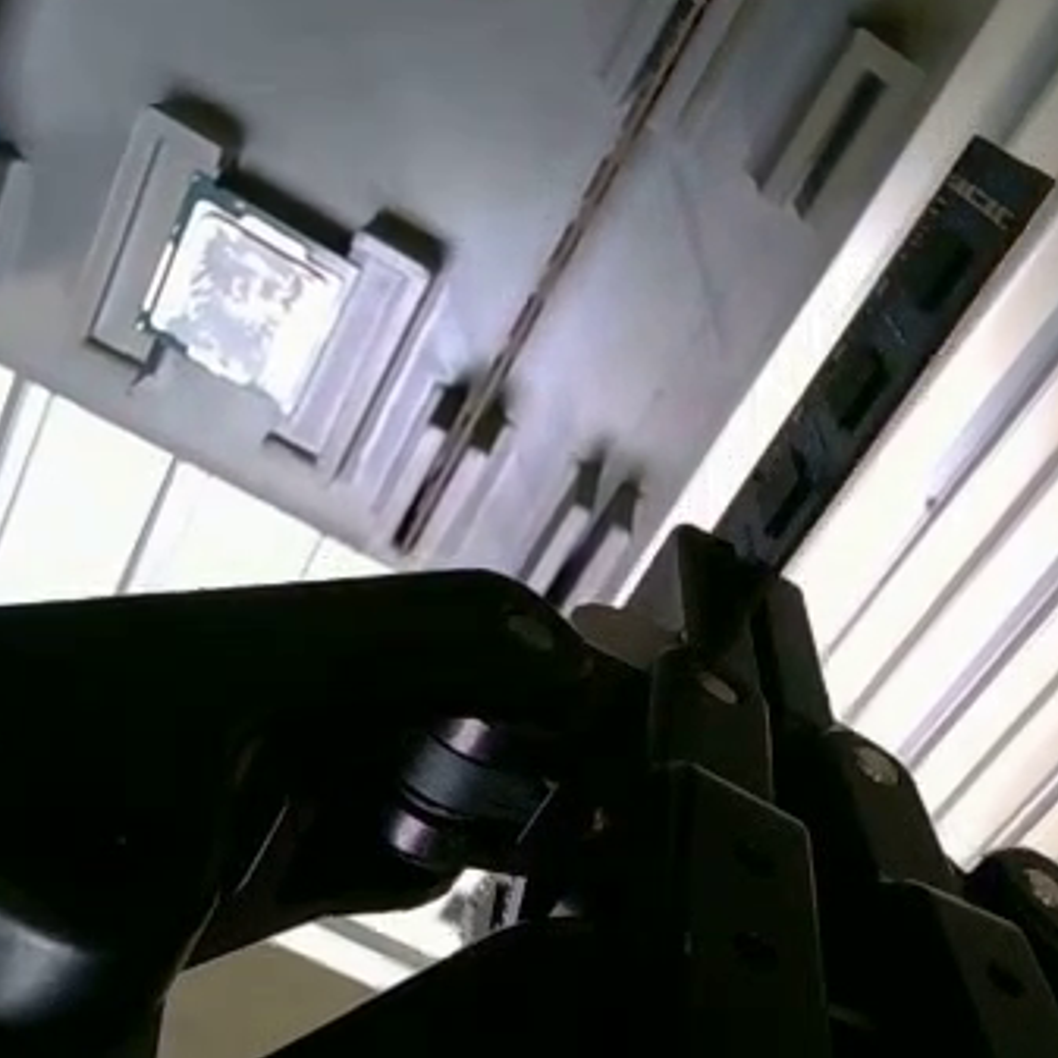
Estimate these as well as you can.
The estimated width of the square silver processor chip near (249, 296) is 4 cm.
